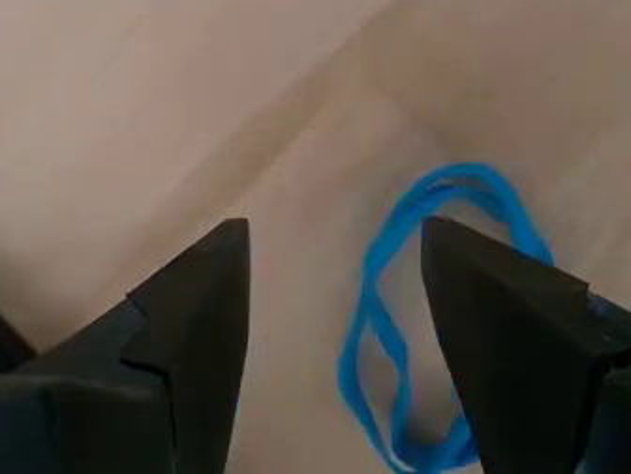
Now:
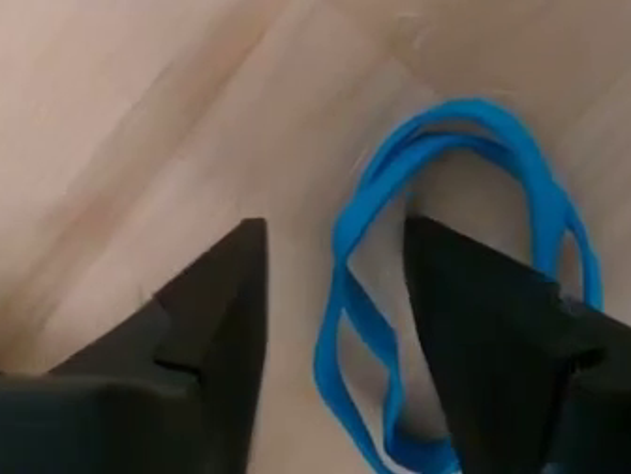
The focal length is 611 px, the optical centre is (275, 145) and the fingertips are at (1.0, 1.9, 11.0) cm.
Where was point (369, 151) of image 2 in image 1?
[394, 199]
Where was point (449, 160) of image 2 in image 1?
[456, 209]
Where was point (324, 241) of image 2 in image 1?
[356, 269]
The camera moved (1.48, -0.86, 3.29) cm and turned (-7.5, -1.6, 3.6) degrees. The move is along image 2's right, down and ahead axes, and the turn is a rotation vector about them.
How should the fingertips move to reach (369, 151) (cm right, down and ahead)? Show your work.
Same point in image 1: (394, 199)
Lens distortion: small
With the camera's turn undone = (394, 199) rotated by (7.5, 1.6, -3.6) degrees = (412, 111)
Disparity in x = 412 - 369 = 43 px
Pixels from centre = 412 - 275 = 137 px
Depth = (focal length × move right - pixels from centre × move ahead) / disparity = (611 × 1.48 - 137 × 3.29) / 43 = (904.28 - 450.73) / 43 = 453.55 / 43 = 10.5 cm
Right of the camera = (x - centre x) × depth / focal length = (369 - 275) × 10.5 / 611 = 1.6 cm
Down from the camera = (y - centre y) × depth / focal length = (151 - 145) × 10.5 / 611 = 0.1 cm
From the fingertips = (right, down, depth) - fingertips = (1.6, 0.1, 10.5) - (1.0, 1.9, 11.0) = (0.6, -1.8, -0.5) cm
Is that point where the fingertips would close? no
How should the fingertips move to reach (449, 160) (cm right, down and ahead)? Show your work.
Same point in image 1: (456, 209)
Lens distortion: small
With the camera's turn undone = (456, 209) rotated by (7.5, 1.6, -3.6) degrees = (475, 117)
Disparity in y = 117 - 160 = -43 px
Pixels from centre = 117 - 145 = -28 px
Depth = (focal length × move down - pixels from centre × move ahead) / disparity = (611 × (-0.86) - (-28) × 3.29) / (-43) = (-525.46 - (-92.12)) / (-43) = -433.34 / (-43) = 10.1 cm
Right of the camera = (x - centre x) × depth / focal length = (449 - 275) × 10.1 / 611 = 2.9 cm
Down from the camera = (y - centre y) × depth / focal length = (160 - 145) × 10.1 / 611 = 0.2 cm
From the fingertips = (right, down, depth) - fingertips = (2.9, 0.2, 10.1) - (1.0, 1.9, 11.0) = (1.9, -1.7, -0.9) cm
Is that point where the fingertips would close? no
